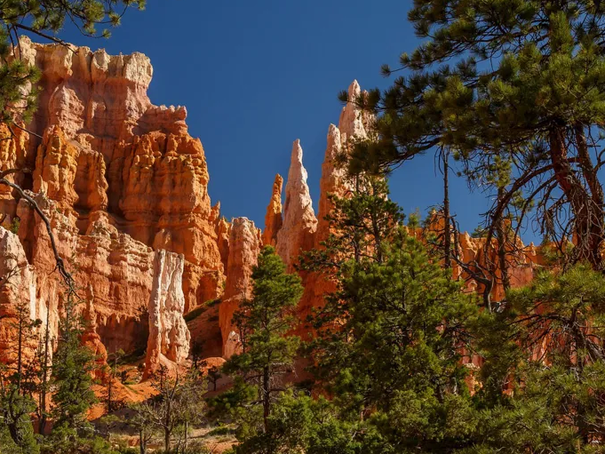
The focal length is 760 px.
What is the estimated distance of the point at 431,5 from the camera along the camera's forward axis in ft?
32.8

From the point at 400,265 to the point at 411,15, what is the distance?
12.4m

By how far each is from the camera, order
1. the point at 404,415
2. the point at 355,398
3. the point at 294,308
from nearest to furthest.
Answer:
the point at 404,415
the point at 355,398
the point at 294,308

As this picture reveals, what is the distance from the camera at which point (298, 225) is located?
5844 centimetres

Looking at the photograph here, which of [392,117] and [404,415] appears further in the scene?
[404,415]

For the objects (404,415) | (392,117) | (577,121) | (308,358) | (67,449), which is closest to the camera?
(577,121)

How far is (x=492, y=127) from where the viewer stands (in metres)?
8.19

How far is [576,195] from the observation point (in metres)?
9.09

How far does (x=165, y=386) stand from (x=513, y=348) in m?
31.4

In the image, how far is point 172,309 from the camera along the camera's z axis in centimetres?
5967

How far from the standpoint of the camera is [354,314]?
75.0 feet

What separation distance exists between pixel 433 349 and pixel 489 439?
756 cm

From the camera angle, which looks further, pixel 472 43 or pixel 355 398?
pixel 355 398

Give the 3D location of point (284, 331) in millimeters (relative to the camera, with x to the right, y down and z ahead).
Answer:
(-821, 4724, 34958)

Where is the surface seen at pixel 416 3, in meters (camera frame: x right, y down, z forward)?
(1.55, -3.05, 10.30)

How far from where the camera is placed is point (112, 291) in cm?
6705

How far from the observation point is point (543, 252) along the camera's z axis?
32.1ft

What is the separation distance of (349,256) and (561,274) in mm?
27772

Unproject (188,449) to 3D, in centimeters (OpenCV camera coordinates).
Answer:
(-509, 986, 3457)

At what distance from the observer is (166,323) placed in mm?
58250

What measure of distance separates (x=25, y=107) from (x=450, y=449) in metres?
12.2

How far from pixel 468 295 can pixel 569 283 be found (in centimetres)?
1061
